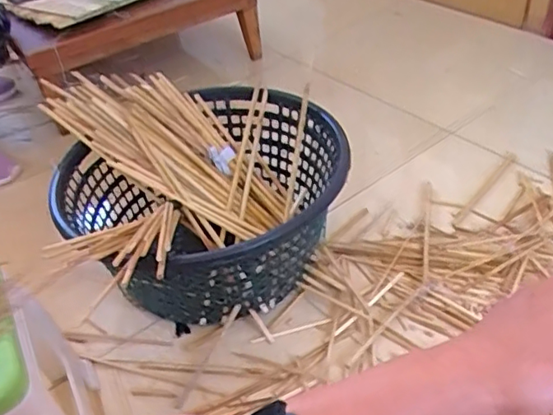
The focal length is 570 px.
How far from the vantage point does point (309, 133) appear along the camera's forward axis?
109.4 cm

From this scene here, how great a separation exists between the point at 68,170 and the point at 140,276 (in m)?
0.29

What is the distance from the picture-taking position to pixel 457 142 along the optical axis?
51.41 inches

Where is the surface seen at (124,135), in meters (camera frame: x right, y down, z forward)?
(-0.284, -0.135, 1.068)

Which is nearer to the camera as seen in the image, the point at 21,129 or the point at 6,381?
the point at 6,381

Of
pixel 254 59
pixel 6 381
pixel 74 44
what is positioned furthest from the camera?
pixel 254 59

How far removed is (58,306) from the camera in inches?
40.76

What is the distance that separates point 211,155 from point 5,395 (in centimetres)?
62.4

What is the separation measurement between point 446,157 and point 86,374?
881 millimetres

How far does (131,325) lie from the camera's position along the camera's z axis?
3.696ft

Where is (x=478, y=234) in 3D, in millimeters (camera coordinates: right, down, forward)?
(389, 51, 1097)

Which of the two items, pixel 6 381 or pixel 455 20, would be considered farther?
pixel 455 20

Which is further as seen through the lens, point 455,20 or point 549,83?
point 455,20

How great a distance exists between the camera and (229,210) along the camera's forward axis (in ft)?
3.52

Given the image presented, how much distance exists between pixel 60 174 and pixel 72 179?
23mm

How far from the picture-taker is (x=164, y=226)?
2.853 ft

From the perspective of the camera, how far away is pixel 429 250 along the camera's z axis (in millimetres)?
1065

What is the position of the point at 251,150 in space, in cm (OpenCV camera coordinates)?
(-5.1, -11.6, 115.8)

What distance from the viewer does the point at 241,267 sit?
86.9cm

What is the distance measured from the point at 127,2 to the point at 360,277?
3.068ft

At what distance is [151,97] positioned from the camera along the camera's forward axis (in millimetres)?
1131

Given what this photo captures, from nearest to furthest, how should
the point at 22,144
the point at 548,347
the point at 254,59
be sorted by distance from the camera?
the point at 548,347 → the point at 22,144 → the point at 254,59

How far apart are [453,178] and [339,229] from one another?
12.41 inches
